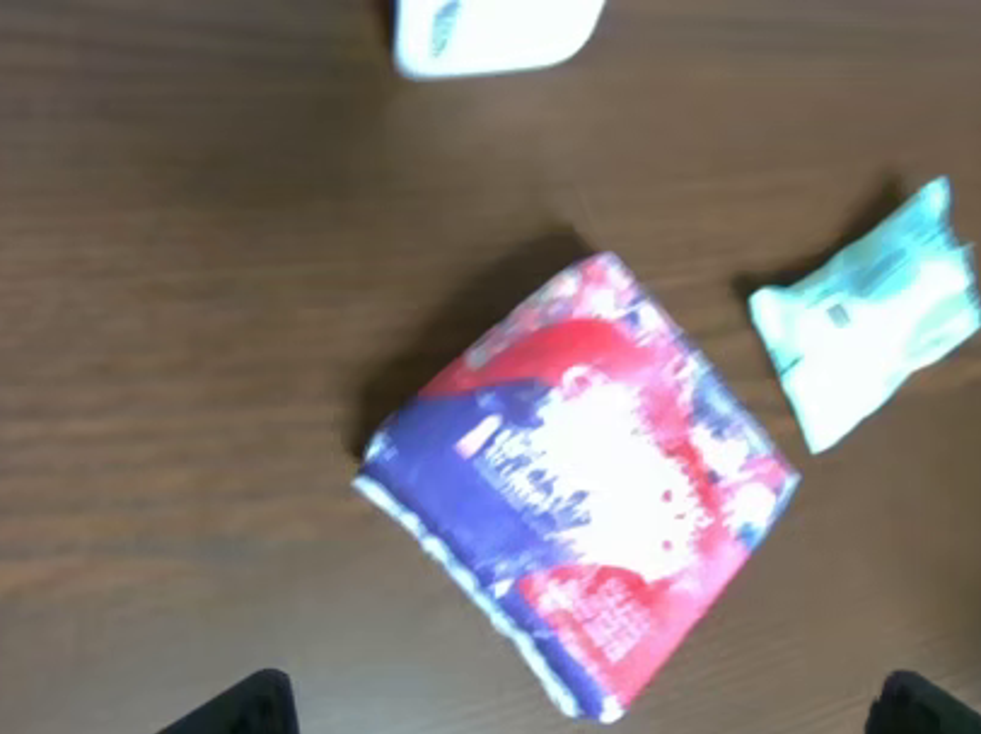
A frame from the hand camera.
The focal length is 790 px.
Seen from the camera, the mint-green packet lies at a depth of 35.5 cm.
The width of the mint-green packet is 6.7 cm.
